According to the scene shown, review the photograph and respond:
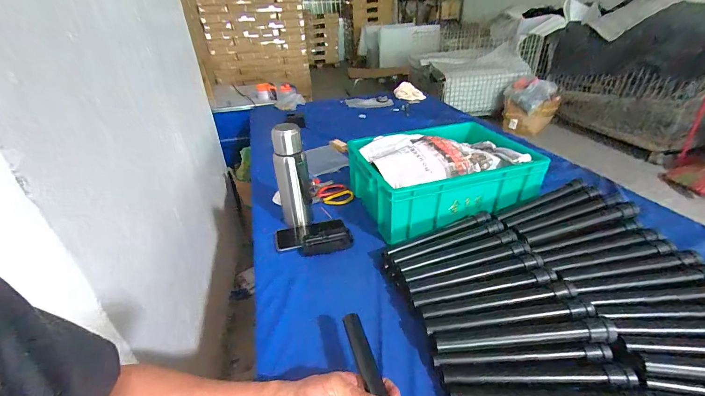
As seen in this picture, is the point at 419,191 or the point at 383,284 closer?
the point at 383,284

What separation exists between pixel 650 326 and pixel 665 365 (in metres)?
0.057

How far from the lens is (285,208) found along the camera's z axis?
2.439 ft

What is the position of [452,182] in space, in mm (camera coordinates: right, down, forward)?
(208, -32, 648)

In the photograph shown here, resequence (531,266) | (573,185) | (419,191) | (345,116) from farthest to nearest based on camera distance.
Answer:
(345,116) > (573,185) > (419,191) > (531,266)

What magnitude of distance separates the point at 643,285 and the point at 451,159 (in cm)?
40.1

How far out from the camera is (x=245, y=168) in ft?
4.360

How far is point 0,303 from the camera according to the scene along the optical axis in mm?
191

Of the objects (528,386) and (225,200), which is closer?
(528,386)

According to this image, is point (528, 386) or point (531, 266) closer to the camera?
point (528, 386)

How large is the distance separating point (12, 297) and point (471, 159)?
75.7 cm

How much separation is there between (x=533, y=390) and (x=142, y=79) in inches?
40.89

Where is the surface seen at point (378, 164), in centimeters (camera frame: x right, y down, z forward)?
(5.9, -7.7, 71.1)

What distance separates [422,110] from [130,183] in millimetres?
1217

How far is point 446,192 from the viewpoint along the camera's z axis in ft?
2.148

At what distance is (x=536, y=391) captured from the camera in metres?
0.406

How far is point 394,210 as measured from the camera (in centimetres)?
64.1

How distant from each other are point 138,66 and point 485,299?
951mm

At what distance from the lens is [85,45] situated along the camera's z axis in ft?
2.045

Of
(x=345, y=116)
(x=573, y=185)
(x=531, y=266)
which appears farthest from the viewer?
(x=345, y=116)

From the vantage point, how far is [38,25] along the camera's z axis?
0.548 metres

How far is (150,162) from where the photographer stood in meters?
0.786

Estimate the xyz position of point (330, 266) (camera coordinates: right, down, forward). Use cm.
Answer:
(-4.6, 14.1, 64.3)
